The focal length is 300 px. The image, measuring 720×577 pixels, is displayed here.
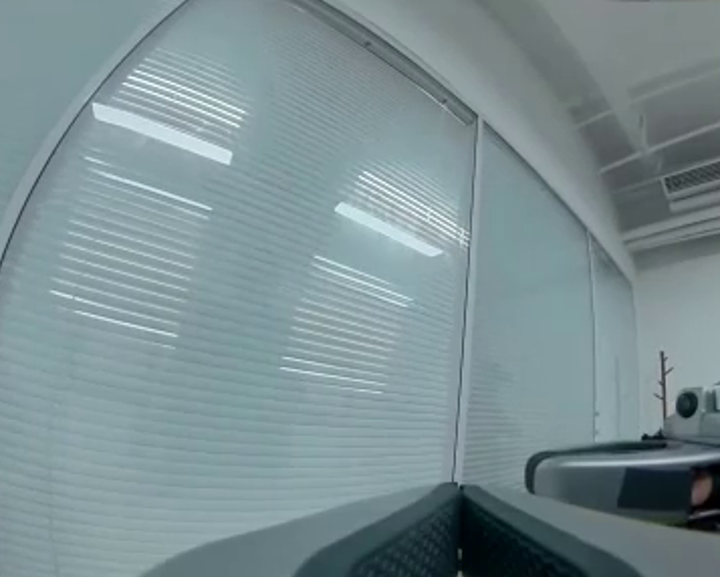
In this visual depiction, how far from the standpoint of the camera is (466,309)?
922mm

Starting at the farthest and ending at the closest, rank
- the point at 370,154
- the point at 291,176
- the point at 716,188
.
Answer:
the point at 716,188, the point at 370,154, the point at 291,176

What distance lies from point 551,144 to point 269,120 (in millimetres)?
1742

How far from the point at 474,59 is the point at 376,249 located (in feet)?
4.413

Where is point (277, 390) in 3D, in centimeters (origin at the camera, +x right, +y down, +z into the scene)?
(-17.8, 20.6, 63.0)

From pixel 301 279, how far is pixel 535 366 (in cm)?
94.3

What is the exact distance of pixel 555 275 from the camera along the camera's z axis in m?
1.285

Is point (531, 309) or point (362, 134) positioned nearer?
point (362, 134)

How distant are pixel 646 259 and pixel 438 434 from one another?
120.61 inches

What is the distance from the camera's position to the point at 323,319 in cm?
71.5

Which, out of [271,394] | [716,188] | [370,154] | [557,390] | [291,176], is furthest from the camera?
[716,188]

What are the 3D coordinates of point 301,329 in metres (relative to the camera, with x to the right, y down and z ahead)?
(-0.130, 0.089, 0.687)

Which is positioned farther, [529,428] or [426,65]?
[426,65]

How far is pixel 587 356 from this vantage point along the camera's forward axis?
131.4cm

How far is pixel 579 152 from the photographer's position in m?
1.946

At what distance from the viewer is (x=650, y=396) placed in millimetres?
1711

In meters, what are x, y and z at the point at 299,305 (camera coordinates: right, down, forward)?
(-0.135, 0.037, 0.699)

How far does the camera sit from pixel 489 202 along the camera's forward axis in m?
1.121

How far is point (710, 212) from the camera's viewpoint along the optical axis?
142.8cm

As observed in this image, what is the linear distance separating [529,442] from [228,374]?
3.395 ft

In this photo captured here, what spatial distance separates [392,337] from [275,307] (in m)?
0.297

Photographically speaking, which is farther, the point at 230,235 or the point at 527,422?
the point at 527,422

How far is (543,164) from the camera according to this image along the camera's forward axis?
1484 millimetres
